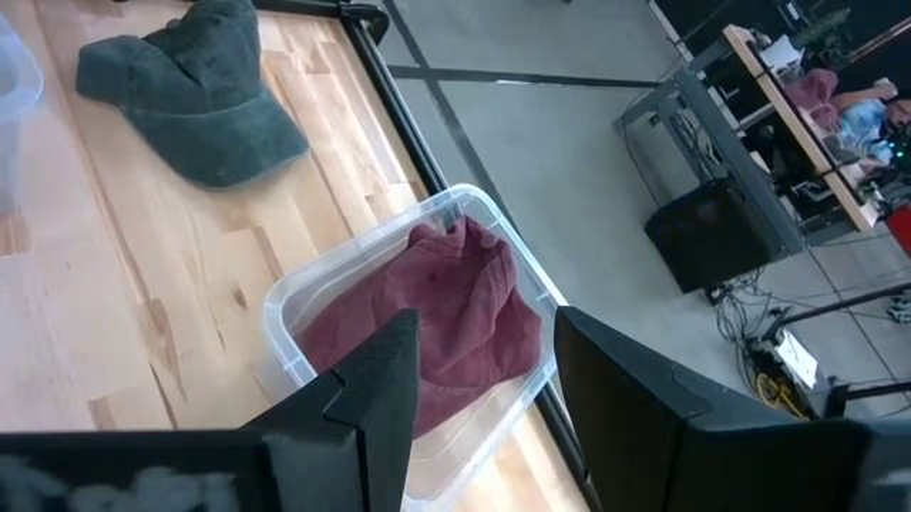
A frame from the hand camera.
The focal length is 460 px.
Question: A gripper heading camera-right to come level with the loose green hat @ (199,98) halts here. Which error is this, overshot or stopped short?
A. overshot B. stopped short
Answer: A

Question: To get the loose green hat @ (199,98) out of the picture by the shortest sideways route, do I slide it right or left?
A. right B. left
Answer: B

